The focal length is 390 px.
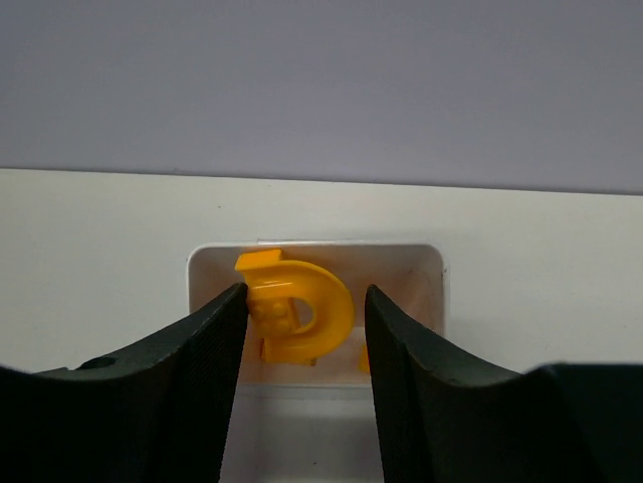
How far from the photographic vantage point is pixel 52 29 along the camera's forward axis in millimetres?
364

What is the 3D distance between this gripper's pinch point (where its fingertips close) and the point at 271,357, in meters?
0.029

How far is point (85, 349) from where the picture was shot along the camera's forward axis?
0.895ft

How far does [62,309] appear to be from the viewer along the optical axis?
286mm

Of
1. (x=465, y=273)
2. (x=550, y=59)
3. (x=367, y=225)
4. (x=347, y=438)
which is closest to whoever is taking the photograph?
(x=347, y=438)

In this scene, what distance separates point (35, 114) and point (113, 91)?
0.238 ft

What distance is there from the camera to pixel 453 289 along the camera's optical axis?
0.269m

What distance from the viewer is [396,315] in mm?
109

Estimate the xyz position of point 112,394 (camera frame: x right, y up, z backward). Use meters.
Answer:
(-0.029, -0.021, -0.054)

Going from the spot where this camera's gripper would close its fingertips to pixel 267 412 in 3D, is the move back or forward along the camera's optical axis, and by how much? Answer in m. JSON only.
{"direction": "forward", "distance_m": 0.093}

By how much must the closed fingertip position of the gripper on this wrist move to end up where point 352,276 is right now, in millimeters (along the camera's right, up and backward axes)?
(19, 4, -14)

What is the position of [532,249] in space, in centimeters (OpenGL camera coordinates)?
(15.0, -0.4, -27.6)

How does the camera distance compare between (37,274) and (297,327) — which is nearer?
(297,327)

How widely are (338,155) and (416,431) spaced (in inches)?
10.43

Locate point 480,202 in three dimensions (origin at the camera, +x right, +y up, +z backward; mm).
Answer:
(120, 31, -294)

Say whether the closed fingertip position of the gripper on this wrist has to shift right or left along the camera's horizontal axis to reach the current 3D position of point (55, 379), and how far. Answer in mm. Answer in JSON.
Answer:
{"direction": "left", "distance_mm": 23}

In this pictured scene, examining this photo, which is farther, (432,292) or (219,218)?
(219,218)

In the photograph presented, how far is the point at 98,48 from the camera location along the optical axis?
352 mm

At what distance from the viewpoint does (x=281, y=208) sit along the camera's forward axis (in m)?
0.305

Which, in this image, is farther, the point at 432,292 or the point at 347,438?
the point at 347,438

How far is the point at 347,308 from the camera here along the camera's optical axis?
0.143 meters

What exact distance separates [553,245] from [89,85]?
39.9 cm

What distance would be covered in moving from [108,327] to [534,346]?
0.290 meters

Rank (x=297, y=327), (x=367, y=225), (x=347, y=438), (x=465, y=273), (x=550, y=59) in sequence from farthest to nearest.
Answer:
1. (x=550, y=59)
2. (x=367, y=225)
3. (x=465, y=273)
4. (x=347, y=438)
5. (x=297, y=327)

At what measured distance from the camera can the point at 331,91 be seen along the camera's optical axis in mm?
318

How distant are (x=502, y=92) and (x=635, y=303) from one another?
7.07 inches

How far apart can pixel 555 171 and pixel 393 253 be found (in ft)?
0.717
